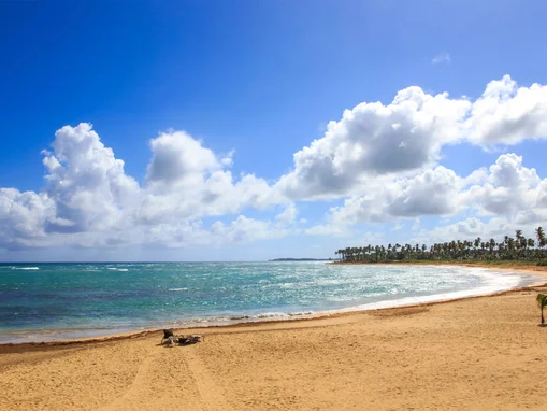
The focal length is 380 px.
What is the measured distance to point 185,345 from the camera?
708 inches

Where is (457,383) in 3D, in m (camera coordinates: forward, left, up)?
(10.84, -5.28, -5.12)

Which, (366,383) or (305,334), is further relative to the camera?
(305,334)

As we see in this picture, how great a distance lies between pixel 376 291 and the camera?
49.3 metres

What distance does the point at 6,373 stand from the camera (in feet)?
47.8

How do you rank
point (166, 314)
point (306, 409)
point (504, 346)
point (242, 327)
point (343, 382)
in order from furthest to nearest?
point (166, 314) → point (242, 327) → point (504, 346) → point (343, 382) → point (306, 409)

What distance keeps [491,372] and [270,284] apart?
5392 centimetres

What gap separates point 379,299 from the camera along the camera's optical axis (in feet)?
128

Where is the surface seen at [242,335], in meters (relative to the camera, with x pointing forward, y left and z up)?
(20.38, 1.63, -6.87)

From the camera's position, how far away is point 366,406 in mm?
9767

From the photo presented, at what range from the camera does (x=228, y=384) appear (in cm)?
1217

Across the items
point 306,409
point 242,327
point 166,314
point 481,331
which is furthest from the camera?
point 166,314

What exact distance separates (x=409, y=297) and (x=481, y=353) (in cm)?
2741

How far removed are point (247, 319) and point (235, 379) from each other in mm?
15623

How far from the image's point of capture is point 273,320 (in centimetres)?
2695

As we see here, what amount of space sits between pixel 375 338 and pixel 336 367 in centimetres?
498

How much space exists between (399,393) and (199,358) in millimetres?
8279

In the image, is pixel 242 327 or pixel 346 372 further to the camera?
pixel 242 327

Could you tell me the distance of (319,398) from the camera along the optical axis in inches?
414

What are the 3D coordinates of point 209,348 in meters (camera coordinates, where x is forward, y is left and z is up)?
(17.30, 2.87, -6.39)

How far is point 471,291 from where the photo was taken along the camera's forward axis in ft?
145

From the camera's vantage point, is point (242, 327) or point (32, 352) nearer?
point (32, 352)

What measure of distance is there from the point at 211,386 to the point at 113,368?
4.80m
